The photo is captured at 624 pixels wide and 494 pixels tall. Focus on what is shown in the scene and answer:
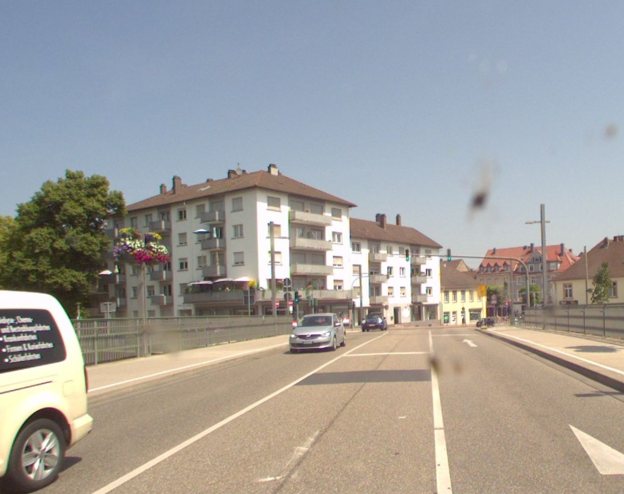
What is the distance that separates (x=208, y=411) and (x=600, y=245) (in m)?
72.2

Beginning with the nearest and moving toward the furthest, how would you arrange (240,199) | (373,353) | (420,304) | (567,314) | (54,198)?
(373,353) < (567,314) < (240,199) < (54,198) < (420,304)

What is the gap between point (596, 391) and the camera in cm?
780

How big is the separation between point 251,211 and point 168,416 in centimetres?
4925

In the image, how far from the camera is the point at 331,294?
6037 cm

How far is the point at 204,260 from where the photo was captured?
6227 cm

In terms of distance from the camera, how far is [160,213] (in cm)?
6805

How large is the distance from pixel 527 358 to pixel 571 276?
197 ft

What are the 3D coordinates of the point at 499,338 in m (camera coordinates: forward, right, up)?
(22.70, 8.71, -4.18)

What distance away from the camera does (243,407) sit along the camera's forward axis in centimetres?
868

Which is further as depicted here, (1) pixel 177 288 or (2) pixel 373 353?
(1) pixel 177 288

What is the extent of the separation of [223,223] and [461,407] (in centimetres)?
5418

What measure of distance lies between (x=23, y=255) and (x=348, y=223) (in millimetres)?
33109

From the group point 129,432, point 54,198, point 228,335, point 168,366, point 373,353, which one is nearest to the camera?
point 129,432

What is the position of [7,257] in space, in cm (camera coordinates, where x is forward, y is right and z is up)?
(6879, -3238, -171)

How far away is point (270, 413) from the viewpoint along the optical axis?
7.82 m

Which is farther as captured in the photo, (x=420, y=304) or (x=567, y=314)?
(x=420, y=304)

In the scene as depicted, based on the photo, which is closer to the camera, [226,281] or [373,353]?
[373,353]

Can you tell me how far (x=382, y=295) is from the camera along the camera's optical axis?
70.0m

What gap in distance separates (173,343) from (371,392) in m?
13.3

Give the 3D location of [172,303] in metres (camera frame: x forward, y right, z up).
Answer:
(65.42, -15.05, -6.72)

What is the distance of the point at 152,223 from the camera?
66964mm

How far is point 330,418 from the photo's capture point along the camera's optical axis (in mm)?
7039
